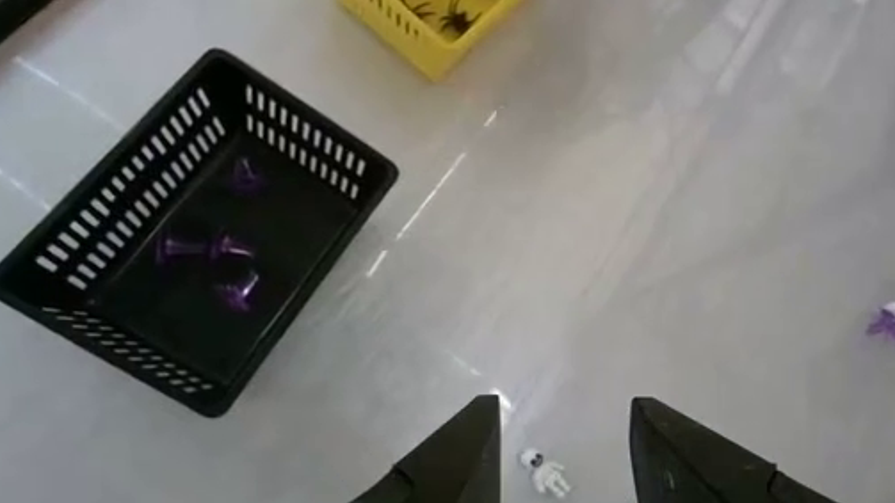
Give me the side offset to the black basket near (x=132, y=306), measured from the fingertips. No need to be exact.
Maybe 21 centimeters to the left.
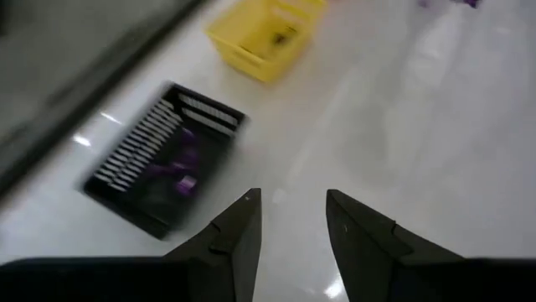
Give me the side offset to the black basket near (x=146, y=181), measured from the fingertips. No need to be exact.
Maybe 16 centimeters to the left.
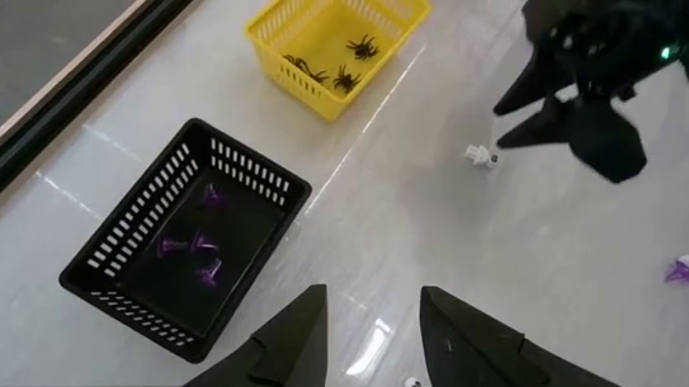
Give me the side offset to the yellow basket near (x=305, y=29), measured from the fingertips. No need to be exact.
Maybe 5 centimeters to the left.
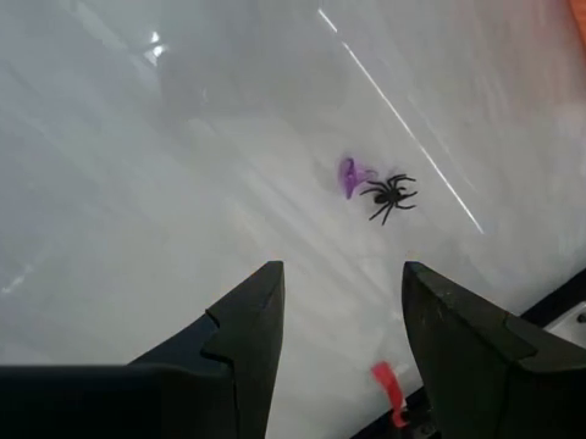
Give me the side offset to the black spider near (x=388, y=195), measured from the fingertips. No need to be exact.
Maybe 3 centimeters to the right.
